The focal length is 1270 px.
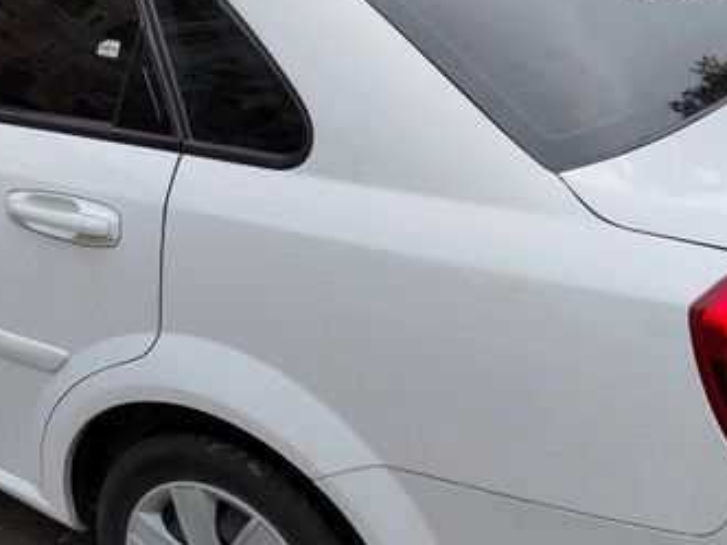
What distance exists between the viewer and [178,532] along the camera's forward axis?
2.50m

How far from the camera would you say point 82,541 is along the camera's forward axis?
10.3 ft

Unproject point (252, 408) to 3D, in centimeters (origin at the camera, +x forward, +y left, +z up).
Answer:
(218, 19, -24)

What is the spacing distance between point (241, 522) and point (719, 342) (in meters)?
0.99

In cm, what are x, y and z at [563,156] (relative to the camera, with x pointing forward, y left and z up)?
(205, -31, 18)

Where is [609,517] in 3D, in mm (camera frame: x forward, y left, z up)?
(1941, -364, -368)

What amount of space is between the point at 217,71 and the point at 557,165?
635mm

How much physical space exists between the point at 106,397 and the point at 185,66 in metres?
0.64

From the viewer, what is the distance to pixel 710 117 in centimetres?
230

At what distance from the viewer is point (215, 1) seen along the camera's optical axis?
7.43ft

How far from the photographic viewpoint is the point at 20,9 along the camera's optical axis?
2518mm

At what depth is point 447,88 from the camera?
2091mm

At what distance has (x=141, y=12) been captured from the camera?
235cm

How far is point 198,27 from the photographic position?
2287mm

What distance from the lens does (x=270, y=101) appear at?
7.21 feet
